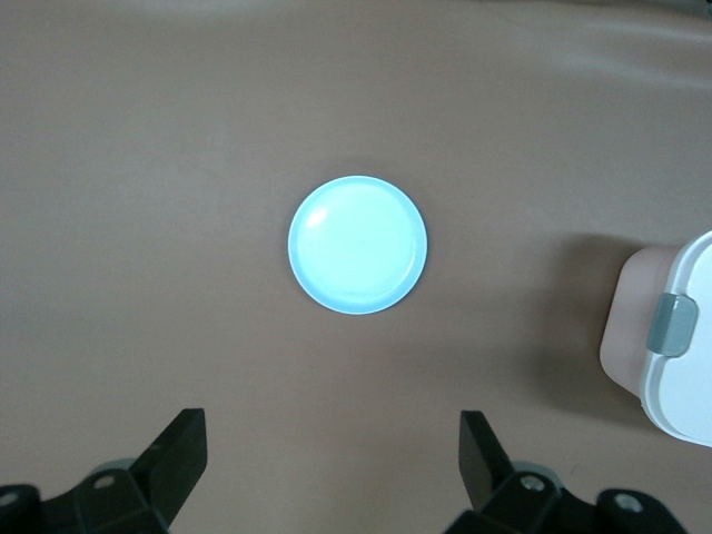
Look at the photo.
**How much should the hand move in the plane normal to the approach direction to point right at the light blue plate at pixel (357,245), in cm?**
0.7cm right, 6.1cm up.

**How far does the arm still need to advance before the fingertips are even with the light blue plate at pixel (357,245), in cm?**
~43.6cm.

